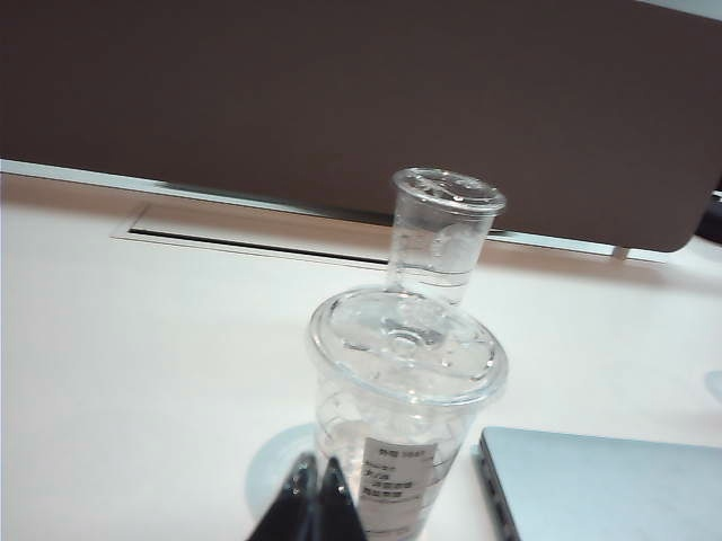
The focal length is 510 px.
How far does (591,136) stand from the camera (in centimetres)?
68.7

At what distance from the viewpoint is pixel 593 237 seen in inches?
30.35

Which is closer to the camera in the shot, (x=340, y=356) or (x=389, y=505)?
(x=340, y=356)

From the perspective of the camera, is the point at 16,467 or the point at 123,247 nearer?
the point at 16,467

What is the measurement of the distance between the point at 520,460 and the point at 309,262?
13.25 inches

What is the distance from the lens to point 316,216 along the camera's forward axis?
2.383 ft

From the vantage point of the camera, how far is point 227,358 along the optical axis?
0.40 meters

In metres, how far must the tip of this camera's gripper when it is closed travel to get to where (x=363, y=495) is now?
0.16

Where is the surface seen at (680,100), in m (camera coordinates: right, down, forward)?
(0.405, -0.223, 0.671)

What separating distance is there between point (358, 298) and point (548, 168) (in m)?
0.54

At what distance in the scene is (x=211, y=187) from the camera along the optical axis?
68.3 cm

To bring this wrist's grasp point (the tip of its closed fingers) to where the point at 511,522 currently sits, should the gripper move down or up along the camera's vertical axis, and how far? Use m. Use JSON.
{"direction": "down", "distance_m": 0.102}

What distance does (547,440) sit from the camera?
1.152 ft

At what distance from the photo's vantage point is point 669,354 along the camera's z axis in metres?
0.55

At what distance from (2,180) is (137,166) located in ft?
0.52

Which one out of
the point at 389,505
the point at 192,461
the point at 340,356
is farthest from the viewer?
the point at 192,461

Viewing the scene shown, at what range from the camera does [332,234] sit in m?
0.68

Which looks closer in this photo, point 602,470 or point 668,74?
point 602,470

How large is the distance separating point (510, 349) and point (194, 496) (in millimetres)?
316

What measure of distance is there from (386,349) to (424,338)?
24 mm

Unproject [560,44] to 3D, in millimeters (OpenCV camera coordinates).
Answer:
(229, -275, 621)

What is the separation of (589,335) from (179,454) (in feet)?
1.40

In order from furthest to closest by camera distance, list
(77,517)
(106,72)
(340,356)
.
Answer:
(106,72) > (77,517) > (340,356)

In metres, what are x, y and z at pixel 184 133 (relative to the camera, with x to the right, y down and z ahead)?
(-0.232, -0.173, 0.641)

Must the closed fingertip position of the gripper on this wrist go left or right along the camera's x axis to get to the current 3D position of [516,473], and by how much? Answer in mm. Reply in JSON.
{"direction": "right", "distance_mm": 99}

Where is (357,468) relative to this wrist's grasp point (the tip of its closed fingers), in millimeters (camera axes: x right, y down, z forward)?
(3, 51, 136)

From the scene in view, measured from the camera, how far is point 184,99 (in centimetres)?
62.0
